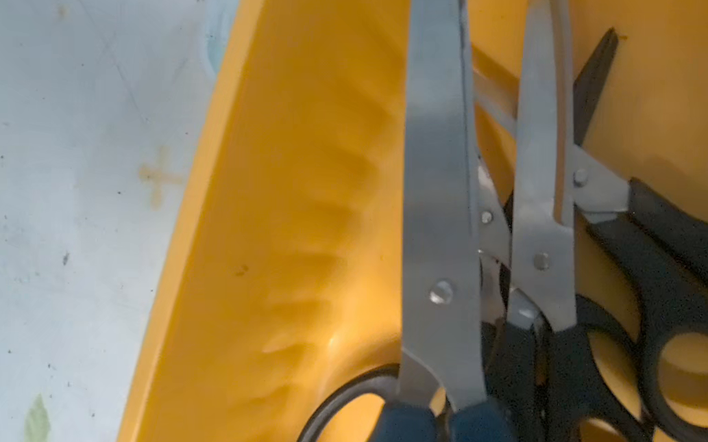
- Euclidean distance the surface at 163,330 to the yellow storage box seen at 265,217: 3.6 cm
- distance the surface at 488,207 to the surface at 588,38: 5.4 cm
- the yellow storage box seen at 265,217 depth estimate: 13.1 cm
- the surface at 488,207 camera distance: 13.4 cm
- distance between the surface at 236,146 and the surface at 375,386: 8.5 cm
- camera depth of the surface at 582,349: 11.1 cm
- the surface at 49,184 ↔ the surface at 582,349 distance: 23.1 cm
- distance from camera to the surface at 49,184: 23.2 cm
